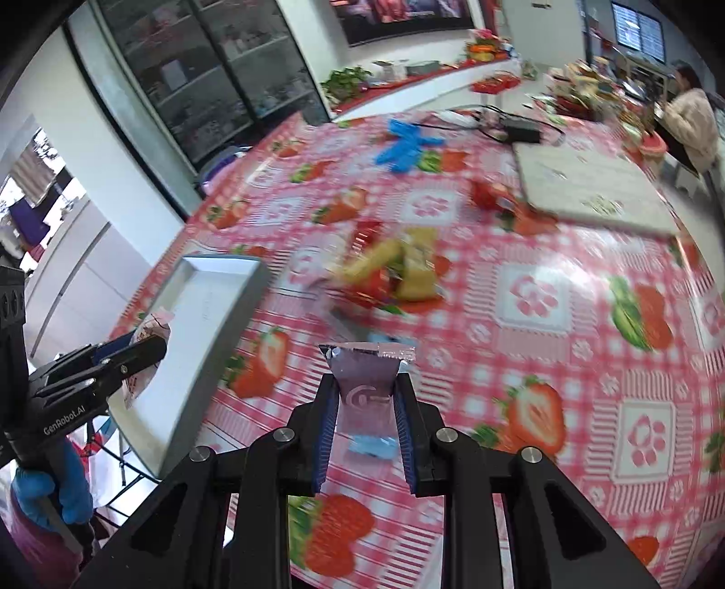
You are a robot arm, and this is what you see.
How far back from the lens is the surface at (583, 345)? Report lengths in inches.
The camera's distance to the surface at (583, 345) comes out to 7.2 inches.
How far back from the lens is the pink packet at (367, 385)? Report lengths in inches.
The camera's distance to the pink packet at (367, 385) comes out to 4.6 inches.
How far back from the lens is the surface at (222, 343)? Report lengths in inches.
The camera's distance to the surface at (222, 343) comes out to 10.7 inches.
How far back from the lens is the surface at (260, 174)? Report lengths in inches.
The camera's distance to the surface at (260, 174) comes out to 20.8 inches.
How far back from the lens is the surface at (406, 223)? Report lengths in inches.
The camera's distance to the surface at (406, 223) comes out to 12.6 inches.
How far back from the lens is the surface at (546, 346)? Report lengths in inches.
The camera's distance to the surface at (546, 346) comes out to 7.7 inches.
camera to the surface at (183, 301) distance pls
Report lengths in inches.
The camera sees the surface at (183, 301) at a depth of 14.8 inches.
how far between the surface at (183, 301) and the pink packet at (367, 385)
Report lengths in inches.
As the crow flies, the surface at (183, 301) to the pink packet at (367, 385) is 15.4 inches.
